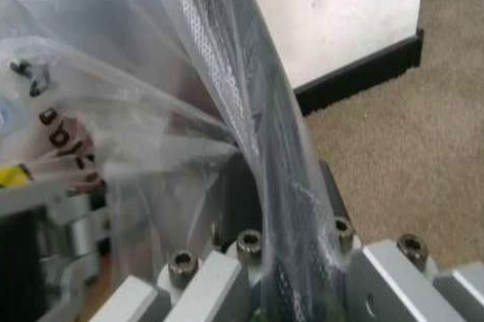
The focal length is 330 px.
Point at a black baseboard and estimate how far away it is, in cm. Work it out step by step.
Position in the image: (384, 66)
Edges: (357, 60), (369, 86)
Apparent size = √((369 - 357)² + (86 - 60)²) = 29 px
Physical size ≈ 4.8 cm
Distance = focal length · physical size / apparent size = 330 · 4.8 / 29 = 54.6 cm
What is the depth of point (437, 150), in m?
0.50
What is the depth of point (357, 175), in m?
0.51
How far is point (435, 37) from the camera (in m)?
0.63
